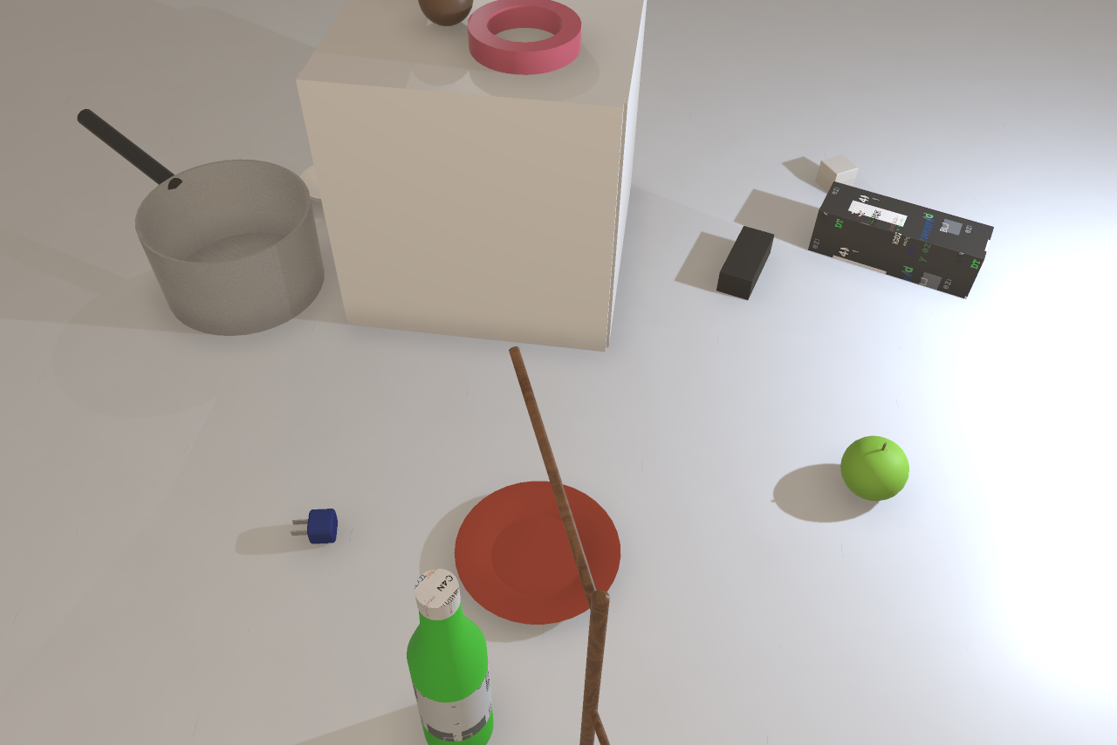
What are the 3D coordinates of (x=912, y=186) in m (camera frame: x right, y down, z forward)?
(0.509, -0.268, 1.338)

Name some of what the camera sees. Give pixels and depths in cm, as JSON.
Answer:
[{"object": "plate", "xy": [534, 553], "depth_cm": 91.1}]

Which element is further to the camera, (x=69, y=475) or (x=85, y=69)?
(x=85, y=69)

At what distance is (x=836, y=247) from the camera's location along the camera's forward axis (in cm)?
121.3

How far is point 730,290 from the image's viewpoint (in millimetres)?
1169

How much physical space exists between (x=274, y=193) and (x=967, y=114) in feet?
3.486

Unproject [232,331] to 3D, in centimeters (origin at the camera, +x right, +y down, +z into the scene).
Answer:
(-38.9, -4.8, 110.8)

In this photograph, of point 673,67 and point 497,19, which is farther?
point 673,67

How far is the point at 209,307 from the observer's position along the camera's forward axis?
107.8cm

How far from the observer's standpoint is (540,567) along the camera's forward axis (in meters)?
0.900

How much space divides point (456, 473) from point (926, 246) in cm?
64.4

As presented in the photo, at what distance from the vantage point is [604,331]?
1.079m

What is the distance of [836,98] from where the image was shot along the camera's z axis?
1.497 m

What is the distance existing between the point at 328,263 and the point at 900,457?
732mm

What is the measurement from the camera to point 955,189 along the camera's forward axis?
1334mm

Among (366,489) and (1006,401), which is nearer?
(366,489)

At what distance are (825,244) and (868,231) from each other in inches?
2.38

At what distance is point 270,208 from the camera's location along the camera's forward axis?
1.209 meters
